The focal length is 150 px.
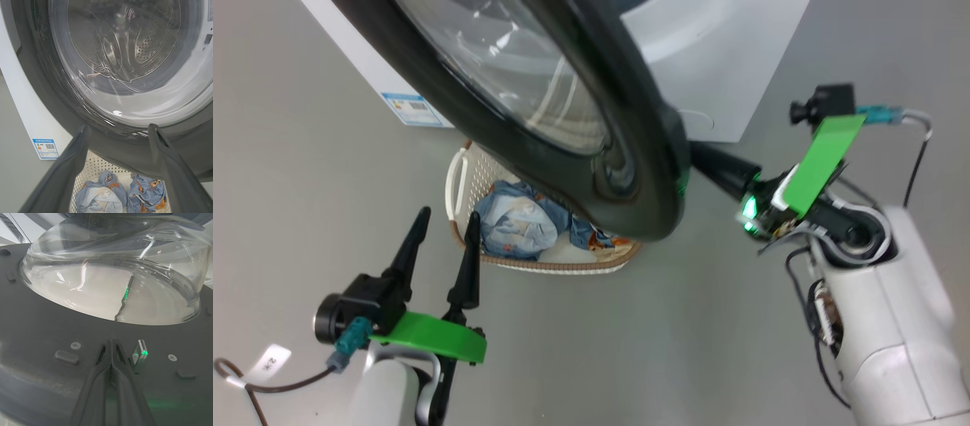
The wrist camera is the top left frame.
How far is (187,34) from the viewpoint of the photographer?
0.310m

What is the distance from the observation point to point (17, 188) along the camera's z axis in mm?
484

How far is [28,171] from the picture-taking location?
530 mm

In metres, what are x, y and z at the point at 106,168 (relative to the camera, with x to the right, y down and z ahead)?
(0.003, 0.212, 0.502)

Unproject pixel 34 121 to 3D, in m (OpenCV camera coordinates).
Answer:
(-0.200, 0.045, 0.435)

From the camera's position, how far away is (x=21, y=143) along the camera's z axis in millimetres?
633

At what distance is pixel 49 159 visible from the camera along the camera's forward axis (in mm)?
540

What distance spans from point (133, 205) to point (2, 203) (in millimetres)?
381

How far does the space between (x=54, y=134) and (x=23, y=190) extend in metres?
0.203

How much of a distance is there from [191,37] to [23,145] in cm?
68.8

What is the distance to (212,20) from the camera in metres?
0.280

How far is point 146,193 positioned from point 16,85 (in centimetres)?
43.4

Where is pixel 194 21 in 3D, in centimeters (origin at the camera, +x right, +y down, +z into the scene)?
(19.1, -18.6, 29.0)

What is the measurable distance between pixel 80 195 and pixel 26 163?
0.268 meters

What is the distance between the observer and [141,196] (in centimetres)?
39.3

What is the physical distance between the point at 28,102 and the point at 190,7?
17.31 inches

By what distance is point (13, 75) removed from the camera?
35.4 cm

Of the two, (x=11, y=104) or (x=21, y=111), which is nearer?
(x=21, y=111)

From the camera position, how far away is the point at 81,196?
397 millimetres
